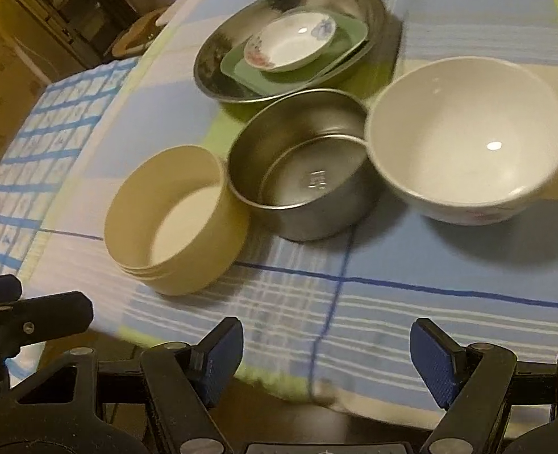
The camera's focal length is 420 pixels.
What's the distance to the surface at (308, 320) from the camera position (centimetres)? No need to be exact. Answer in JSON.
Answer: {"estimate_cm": 27}
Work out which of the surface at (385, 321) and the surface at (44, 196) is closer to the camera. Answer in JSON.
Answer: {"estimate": "surface at (385, 321)"}
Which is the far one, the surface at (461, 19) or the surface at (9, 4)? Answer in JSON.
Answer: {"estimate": "surface at (9, 4)"}
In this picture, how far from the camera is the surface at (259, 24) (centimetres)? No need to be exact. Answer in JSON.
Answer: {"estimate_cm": 47}
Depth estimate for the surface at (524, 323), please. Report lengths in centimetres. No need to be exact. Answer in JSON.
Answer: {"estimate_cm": 21}
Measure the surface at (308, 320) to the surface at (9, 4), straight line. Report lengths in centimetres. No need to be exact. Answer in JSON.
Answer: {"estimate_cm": 216}
